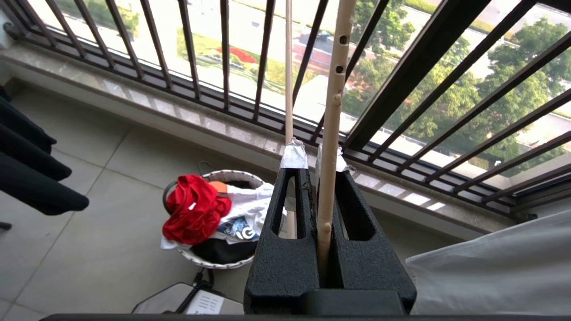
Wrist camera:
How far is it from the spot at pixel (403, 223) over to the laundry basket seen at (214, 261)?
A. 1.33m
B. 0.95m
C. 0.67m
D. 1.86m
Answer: B
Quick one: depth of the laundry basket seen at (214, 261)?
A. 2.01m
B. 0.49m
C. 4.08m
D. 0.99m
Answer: D
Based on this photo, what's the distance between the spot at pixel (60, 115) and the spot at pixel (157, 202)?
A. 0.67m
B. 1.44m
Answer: A
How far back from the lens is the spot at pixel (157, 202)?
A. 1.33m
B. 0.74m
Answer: A
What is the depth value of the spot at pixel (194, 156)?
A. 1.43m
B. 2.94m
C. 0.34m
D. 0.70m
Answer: A
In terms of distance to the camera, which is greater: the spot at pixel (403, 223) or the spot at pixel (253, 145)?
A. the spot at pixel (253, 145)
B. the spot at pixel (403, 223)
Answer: B
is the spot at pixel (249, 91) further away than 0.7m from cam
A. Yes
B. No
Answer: A
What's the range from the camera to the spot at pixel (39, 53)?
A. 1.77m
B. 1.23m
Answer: B
